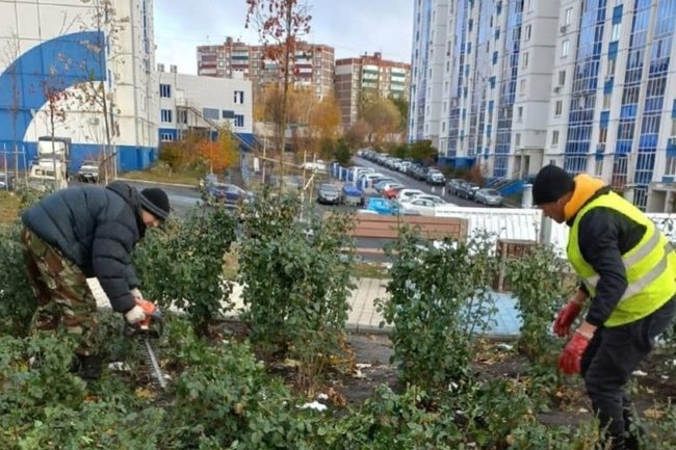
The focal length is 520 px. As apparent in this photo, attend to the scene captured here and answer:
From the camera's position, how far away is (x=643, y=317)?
260cm

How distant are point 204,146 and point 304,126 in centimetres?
907

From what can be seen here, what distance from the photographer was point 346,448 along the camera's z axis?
7.27 ft

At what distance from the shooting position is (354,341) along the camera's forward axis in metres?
4.95

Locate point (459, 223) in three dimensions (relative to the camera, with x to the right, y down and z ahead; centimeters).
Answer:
(183, -2, 781)

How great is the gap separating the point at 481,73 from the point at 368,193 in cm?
1852

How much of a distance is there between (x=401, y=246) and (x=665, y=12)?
100 ft

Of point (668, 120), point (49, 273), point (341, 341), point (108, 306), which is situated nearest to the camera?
point (49, 273)

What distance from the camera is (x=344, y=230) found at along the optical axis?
14.1 ft

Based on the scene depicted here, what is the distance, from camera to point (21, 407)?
248cm

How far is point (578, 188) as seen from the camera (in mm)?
2623

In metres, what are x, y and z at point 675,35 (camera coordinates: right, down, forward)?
(16.98, -9.52, 26.02)

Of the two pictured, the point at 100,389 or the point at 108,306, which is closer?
the point at 100,389

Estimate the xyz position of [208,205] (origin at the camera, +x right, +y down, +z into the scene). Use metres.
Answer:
(-1.12, -0.17, 4.48)

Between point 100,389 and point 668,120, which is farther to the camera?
point 668,120

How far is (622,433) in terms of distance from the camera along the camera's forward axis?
2.65m

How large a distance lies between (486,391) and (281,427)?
3.77 ft

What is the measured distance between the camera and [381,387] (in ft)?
7.79

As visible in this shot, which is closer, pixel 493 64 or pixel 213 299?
pixel 213 299

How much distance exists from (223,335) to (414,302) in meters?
1.97

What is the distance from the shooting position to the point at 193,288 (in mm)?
4199

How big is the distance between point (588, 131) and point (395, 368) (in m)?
33.2

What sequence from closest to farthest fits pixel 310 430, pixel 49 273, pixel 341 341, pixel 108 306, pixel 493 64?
1. pixel 310 430
2. pixel 49 273
3. pixel 341 341
4. pixel 108 306
5. pixel 493 64
